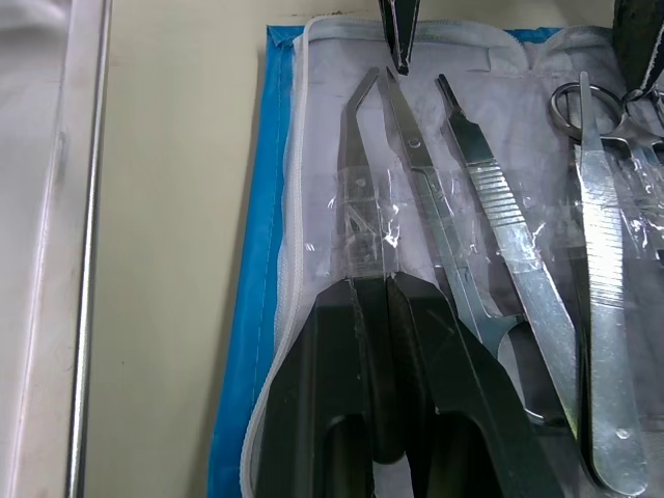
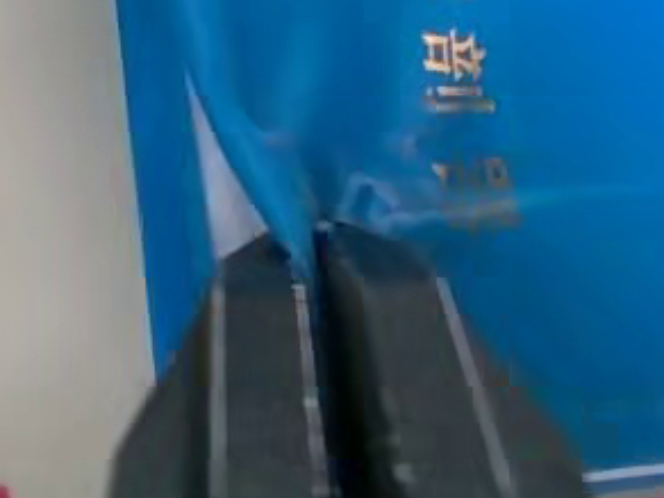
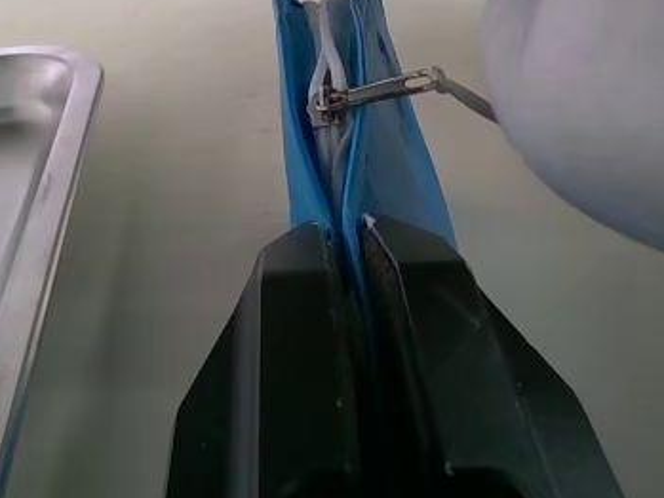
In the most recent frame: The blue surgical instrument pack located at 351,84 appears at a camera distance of 12.1cm.
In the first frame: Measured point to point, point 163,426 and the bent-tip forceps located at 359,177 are 8.1cm apart.
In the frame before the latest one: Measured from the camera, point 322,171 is 10.2cm away.
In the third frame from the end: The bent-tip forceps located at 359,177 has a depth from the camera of 11.7cm.
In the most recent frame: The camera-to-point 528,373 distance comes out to 6.9cm.
